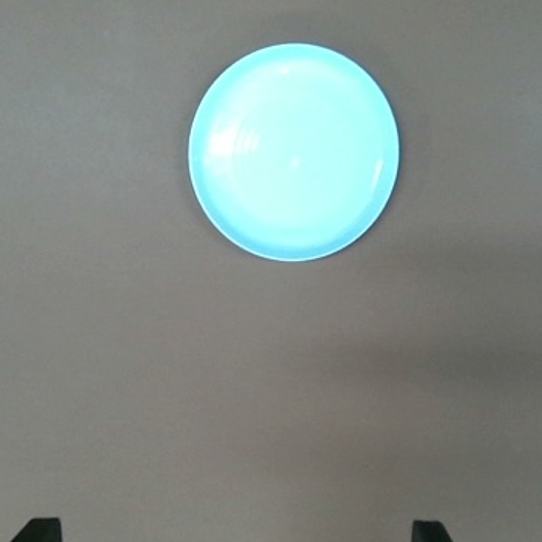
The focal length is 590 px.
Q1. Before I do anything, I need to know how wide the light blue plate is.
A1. 188 millimetres

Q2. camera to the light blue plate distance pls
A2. 535 millimetres

